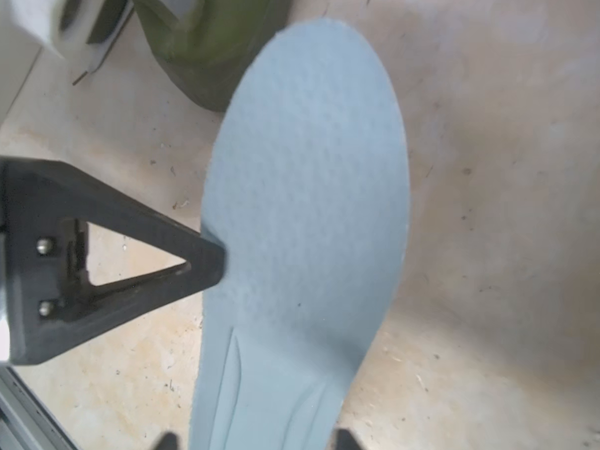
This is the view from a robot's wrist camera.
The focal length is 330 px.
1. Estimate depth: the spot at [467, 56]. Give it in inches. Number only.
6.9
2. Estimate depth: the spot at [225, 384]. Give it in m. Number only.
0.148
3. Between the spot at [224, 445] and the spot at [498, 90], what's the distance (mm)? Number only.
204
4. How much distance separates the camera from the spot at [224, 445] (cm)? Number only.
15.6
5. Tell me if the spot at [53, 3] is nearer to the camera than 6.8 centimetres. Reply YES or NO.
NO.
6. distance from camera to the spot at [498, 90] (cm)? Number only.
17.0
